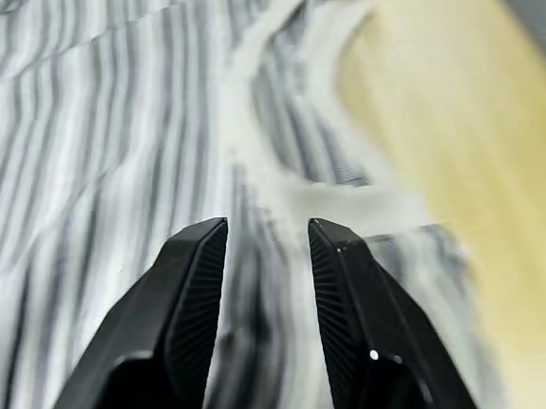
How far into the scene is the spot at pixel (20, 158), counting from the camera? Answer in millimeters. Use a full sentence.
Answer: The camera sees the spot at pixel (20, 158) at a depth of 152mm.
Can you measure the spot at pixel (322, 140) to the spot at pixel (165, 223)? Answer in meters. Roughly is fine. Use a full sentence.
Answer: The direct distance between the spot at pixel (322, 140) and the spot at pixel (165, 223) works out to 0.08m.
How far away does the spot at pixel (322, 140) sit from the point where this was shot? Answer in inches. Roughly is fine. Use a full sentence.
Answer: The spot at pixel (322, 140) appears at a camera distance of 6in.
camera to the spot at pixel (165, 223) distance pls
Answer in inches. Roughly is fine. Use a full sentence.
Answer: The camera sees the spot at pixel (165, 223) at a depth of 5in.
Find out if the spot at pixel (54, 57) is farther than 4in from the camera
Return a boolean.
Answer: true
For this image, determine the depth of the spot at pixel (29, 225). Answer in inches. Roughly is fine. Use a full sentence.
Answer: Measured from the camera, the spot at pixel (29, 225) is 5in away.
